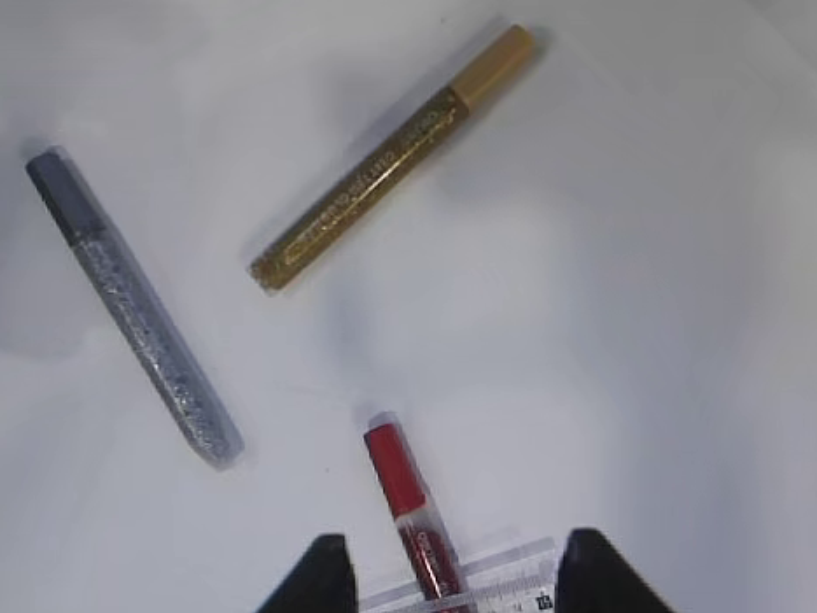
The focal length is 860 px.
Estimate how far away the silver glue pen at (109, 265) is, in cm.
31.1
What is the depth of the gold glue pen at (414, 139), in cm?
30.5
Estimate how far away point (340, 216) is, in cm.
31.0
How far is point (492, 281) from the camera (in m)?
0.320
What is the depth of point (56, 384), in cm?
33.1
